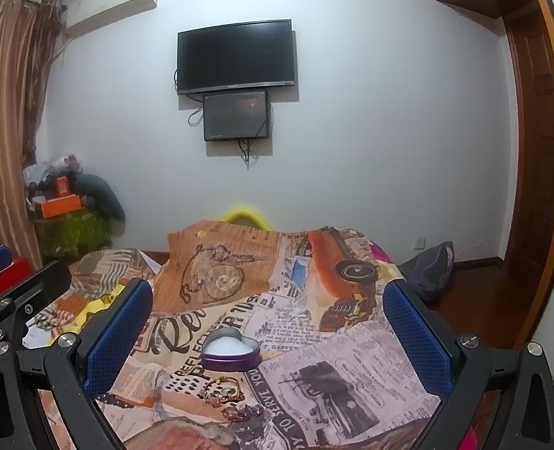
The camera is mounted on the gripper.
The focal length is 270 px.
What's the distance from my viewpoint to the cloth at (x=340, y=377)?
About 1.2 feet

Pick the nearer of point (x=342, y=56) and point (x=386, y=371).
Point (x=386, y=371)

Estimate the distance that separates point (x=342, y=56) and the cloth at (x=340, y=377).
About 5.4 feet

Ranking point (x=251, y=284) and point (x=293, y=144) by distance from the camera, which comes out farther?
Point (x=293, y=144)

